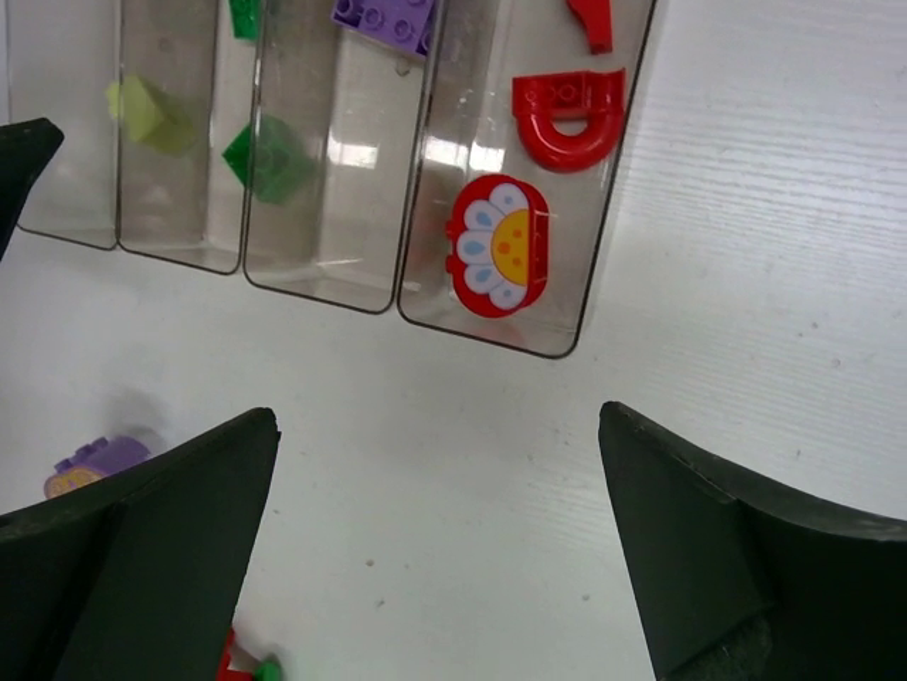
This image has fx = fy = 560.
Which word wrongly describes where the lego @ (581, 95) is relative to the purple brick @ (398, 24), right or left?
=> left
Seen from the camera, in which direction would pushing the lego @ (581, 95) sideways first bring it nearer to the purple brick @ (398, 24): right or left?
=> left
